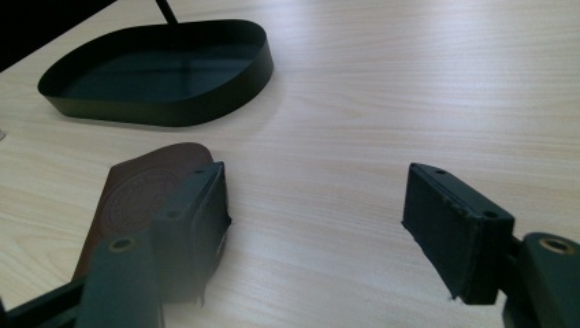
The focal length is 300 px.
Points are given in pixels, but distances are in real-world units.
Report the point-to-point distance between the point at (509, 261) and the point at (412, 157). around 14.0 cm
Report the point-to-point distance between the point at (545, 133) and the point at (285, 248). around 18.1 cm
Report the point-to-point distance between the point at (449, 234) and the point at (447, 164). around 13.1 cm
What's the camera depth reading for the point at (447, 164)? around 19.0 cm
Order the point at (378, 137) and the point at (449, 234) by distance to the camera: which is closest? the point at (449, 234)
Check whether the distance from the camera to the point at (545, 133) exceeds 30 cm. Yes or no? no
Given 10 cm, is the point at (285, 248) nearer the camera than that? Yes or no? no
